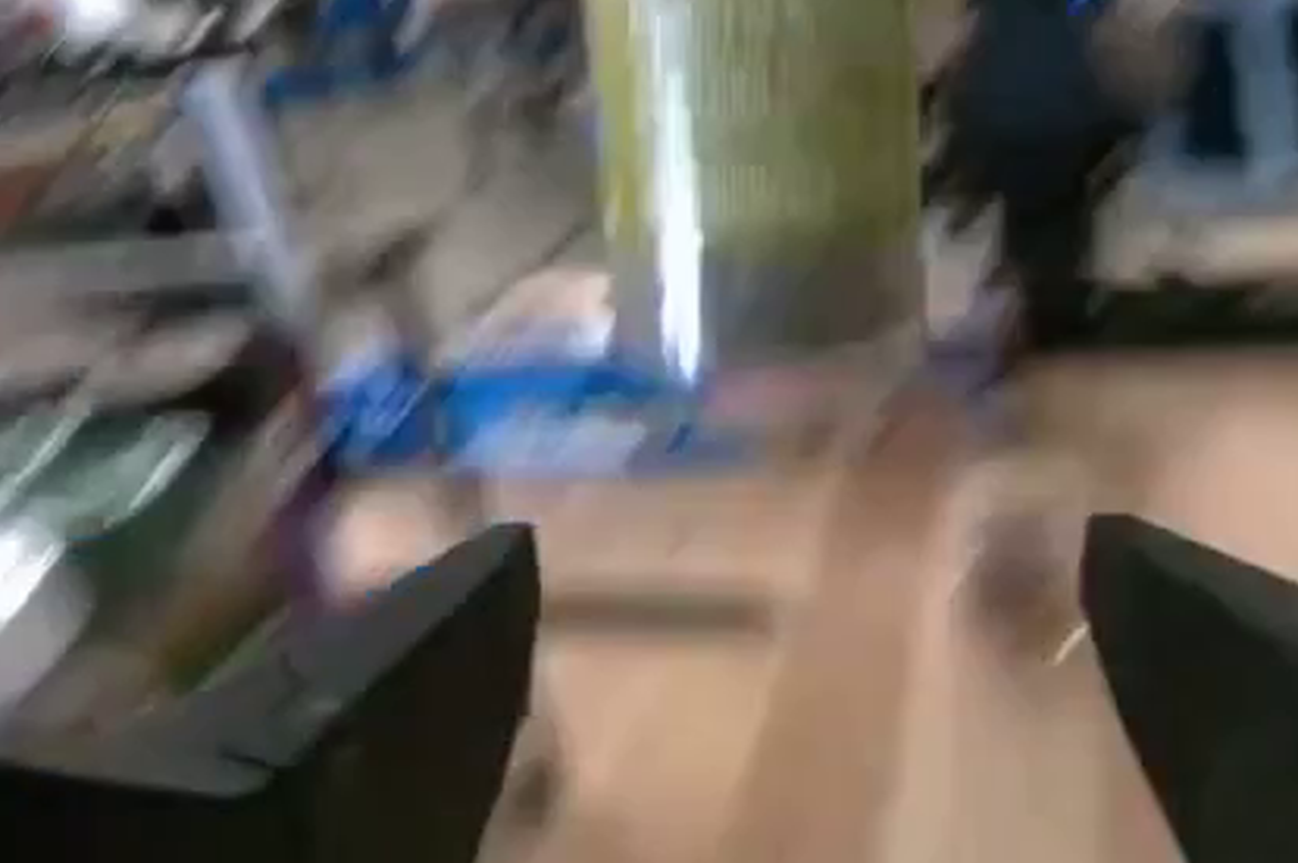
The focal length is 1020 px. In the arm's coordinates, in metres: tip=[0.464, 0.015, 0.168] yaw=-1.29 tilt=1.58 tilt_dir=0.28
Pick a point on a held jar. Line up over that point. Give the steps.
Held jar: at (755, 98)
Going straight down, the gripper lands: below the picture
Error right in the picture ≈ 0.001 m
Error up in the picture ≈ 0.022 m
Picture right, in the arm's axes = (cos(yaw), sin(yaw)) = (cos(-1.29), sin(-1.29)) = (0.277, -0.961)
Picture up, in the arm's axes = (-sin(yaw), cos(yaw)) = (0.961, 0.277)
Move = error right · picture right + error up · picture up = 0.001 · (0.277, -0.961) + 0.022 · (0.961, 0.277) = (0.021, 0.005) m
Goal = tip + move = (0.464, 0.015) + (0.021, 0.005) = (0.485, 0.020) m
Length of the move = √(0.021² + 0.005²) = 0.022 m
Lined up to begin with (within 0.02 m)? 0.022 ≥ 0.02, so no
